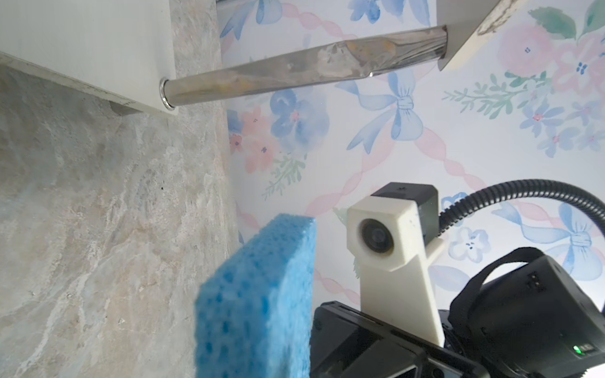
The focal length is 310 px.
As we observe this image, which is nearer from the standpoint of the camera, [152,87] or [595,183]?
[152,87]

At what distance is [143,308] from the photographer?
0.35 metres

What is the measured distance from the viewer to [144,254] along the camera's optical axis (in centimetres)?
35.7

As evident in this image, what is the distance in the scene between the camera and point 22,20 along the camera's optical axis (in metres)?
0.17

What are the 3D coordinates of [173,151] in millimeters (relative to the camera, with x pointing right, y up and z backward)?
(-193, 51, -448)

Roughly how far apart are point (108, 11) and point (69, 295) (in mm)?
232

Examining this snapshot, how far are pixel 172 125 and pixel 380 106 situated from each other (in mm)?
440

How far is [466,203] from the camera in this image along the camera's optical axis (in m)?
0.19

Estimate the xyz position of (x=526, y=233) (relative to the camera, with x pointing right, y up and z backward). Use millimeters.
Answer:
(426, -84, -652)

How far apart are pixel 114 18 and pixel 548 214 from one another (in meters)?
0.75

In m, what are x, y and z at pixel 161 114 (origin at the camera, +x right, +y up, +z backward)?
(-0.153, 0.074, -0.323)

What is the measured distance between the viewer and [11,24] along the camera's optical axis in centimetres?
16.7

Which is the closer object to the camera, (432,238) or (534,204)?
(432,238)

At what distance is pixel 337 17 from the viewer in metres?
0.71

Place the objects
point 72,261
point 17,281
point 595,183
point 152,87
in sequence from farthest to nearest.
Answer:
point 595,183 > point 152,87 > point 72,261 > point 17,281

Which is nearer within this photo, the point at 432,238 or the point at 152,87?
the point at 432,238

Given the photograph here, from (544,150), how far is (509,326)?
57.1 centimetres

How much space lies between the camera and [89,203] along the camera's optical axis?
0.28m

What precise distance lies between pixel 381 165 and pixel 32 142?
1.987 ft

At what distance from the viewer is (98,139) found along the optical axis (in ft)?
1.00

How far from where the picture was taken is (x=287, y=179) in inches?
28.83

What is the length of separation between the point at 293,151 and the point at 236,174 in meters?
0.15

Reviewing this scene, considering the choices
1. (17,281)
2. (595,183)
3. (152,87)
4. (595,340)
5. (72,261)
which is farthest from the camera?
(595,183)
